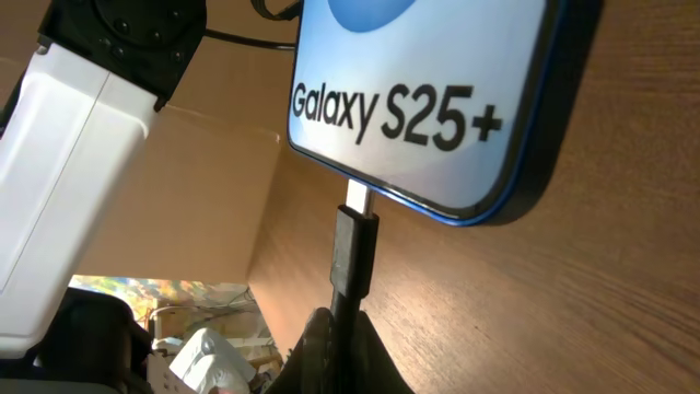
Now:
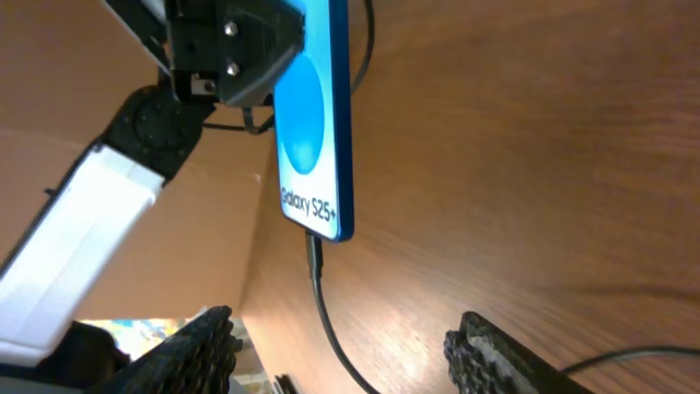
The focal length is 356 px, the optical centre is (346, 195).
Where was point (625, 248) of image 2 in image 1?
out of view
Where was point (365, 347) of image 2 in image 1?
[404, 330]
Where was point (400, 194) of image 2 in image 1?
hidden
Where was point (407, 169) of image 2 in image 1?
hidden
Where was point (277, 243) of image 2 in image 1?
[296, 210]
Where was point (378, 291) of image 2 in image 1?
[426, 271]
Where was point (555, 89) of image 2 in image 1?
out of view
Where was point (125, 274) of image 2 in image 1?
[129, 229]
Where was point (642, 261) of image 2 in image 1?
out of view
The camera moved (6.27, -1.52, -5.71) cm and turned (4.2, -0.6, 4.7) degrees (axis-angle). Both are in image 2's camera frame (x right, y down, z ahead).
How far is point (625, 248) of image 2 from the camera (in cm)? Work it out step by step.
In image 1: out of view, so can't triangulate
Depth by eye ≈ 23.9 cm
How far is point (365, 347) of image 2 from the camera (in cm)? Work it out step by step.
In image 1: (404, 330)
Lens distortion: small
Without the rotation = (404, 330) rotated by (-4.2, 0.6, -4.7) degrees = (422, 355)
Parallax in x = 422 − 365 = 57 px
Pixels from centre = 422 − 346 = 76 px
Depth = (focal length × move right − pixels from centre × move ahead) ÷ parallax = (356 × 6.27 − 76 × (-5.71)) ÷ 57 = (2232.12 − (-433.96)) ÷ 57 = 2666.08 ÷ 57 = 46.8 cm
